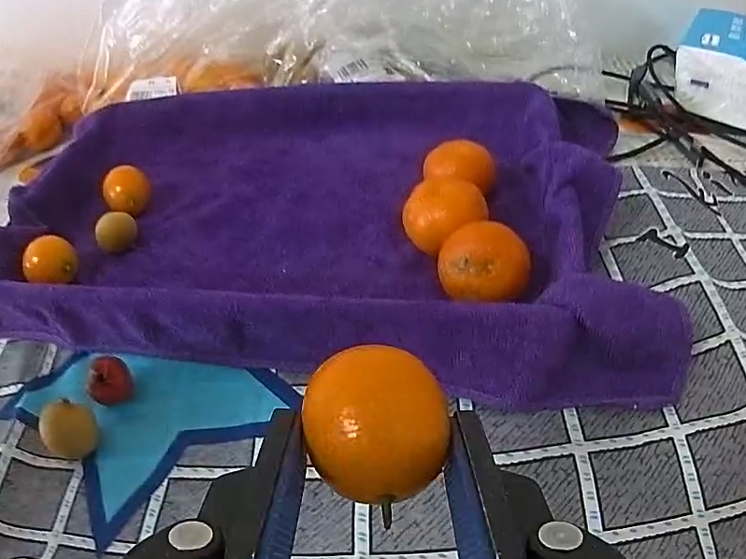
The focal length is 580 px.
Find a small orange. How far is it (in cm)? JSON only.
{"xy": [485, 262], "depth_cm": 24.4}
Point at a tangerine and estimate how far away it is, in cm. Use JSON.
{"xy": [454, 160], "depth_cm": 30.7}
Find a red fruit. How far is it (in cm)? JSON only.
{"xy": [111, 384], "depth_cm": 24.0}
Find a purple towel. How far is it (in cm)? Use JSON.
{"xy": [272, 253], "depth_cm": 30.7}
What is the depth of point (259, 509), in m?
0.084
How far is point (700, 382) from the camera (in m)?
0.218
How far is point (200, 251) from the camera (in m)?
0.315
